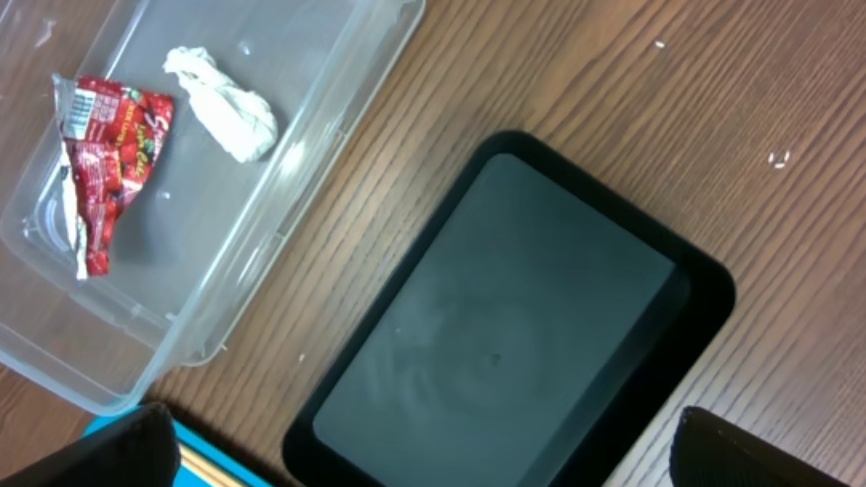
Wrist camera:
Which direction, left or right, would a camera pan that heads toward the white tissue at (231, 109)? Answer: left
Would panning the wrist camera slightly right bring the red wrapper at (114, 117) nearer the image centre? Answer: no
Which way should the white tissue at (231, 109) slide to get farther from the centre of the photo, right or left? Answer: left
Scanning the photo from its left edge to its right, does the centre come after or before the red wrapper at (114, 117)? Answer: after
